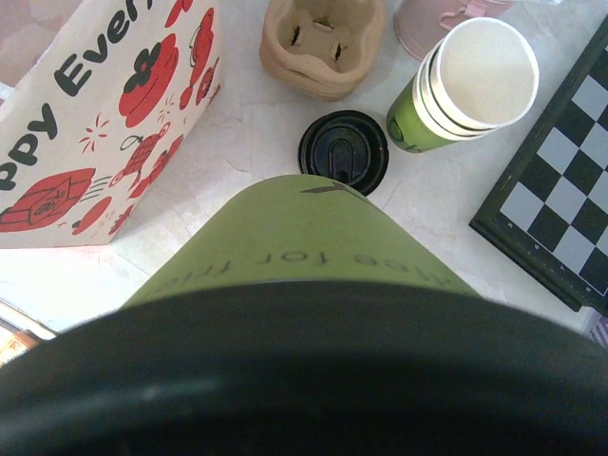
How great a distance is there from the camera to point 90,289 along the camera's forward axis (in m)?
0.37

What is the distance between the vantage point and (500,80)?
29.5cm

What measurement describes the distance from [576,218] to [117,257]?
0.50m

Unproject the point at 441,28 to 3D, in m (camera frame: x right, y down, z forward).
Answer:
(0.144, -0.205, 0.377)

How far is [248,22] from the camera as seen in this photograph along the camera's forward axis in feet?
1.34

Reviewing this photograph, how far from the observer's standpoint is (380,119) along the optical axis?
1.401 ft

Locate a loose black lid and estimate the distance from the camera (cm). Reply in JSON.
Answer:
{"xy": [342, 151], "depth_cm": 38.8}

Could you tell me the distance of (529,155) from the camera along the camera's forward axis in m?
0.42

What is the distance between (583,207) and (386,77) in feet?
0.88

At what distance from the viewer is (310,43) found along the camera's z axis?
37.6 centimetres

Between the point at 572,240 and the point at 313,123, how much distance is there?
0.32 meters

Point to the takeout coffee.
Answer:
(304,238)

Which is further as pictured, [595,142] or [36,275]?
[595,142]

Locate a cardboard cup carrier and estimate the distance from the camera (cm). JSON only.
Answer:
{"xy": [323, 43], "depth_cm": 37.8}

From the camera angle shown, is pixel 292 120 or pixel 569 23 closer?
pixel 292 120

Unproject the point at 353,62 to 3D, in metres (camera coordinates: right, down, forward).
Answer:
(0.051, -0.157, 0.348)

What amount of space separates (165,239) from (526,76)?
14.07 inches

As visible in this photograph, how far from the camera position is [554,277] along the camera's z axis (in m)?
0.42

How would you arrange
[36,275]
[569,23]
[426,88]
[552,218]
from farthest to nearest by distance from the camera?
[569,23]
[552,218]
[36,275]
[426,88]

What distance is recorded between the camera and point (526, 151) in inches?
16.68
